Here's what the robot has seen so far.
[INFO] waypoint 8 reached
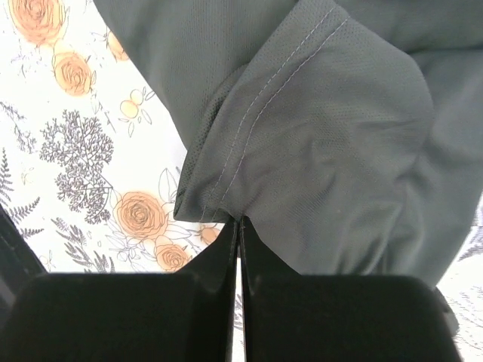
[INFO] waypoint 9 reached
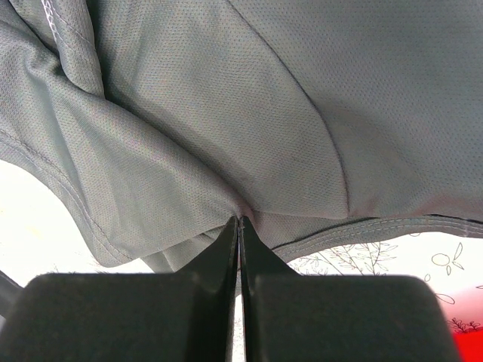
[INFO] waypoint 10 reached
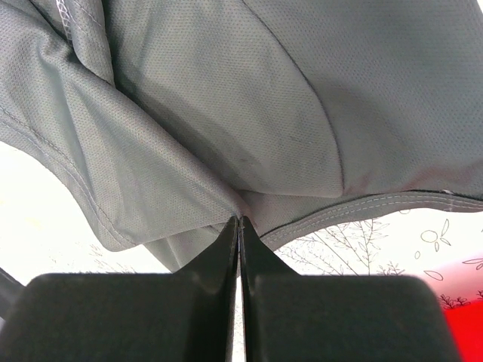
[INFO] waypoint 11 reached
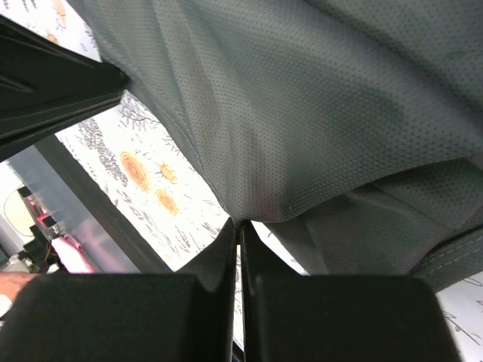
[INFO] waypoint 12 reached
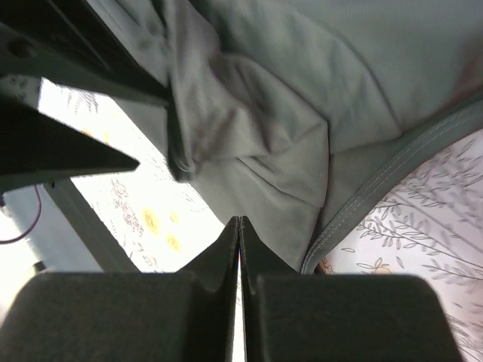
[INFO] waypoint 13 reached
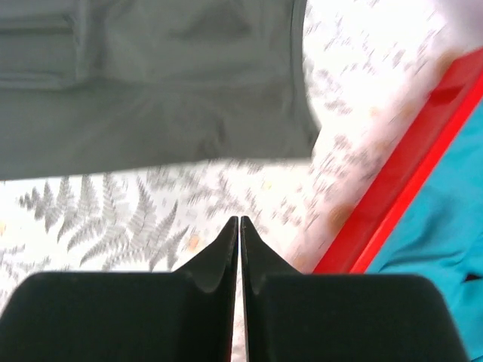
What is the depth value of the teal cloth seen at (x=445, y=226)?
31.0 centimeters.
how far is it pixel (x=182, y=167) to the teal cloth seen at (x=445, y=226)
28.0 centimeters.
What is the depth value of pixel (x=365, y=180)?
32.1 centimeters.
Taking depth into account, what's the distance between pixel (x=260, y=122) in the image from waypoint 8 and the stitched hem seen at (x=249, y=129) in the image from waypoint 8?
0.7 centimeters.
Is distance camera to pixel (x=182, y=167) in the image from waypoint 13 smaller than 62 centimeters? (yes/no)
Yes.
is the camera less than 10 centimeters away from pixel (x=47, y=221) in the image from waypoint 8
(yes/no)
No.
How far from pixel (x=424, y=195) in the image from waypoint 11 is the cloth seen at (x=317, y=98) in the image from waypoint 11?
4.4 centimeters.
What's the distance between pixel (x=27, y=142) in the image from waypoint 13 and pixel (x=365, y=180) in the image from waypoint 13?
33.2 centimeters.
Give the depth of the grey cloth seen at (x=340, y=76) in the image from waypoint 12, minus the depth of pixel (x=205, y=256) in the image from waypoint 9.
6.2 centimeters.
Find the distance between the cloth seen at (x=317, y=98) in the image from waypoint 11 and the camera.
8.7 centimeters.
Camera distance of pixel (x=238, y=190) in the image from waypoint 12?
21.5 centimeters.
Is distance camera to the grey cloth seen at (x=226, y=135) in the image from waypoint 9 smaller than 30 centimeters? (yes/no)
Yes.
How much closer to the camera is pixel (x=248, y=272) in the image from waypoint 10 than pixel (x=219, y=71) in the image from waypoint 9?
4.5 centimeters.
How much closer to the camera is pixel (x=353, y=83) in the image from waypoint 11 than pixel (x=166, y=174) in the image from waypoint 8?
12.8 centimeters.
